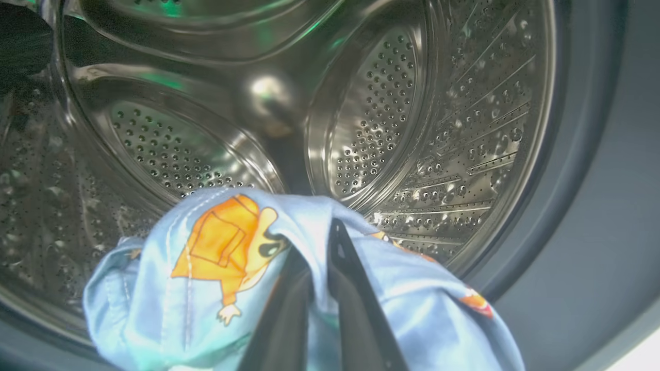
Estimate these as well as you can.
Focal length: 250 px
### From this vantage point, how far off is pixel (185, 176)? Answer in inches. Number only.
16

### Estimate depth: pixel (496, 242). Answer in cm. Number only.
16

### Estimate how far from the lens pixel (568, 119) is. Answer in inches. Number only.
4

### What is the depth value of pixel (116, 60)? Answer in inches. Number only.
12

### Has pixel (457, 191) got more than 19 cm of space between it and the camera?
Yes.

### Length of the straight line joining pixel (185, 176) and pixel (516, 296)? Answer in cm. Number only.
43

